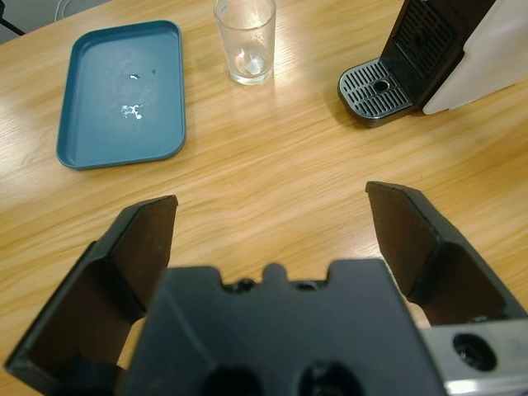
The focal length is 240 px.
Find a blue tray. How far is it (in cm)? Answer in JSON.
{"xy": [124, 106], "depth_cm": 34.3}
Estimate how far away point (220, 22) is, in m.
0.275
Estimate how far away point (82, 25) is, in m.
0.391
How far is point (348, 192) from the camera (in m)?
0.304
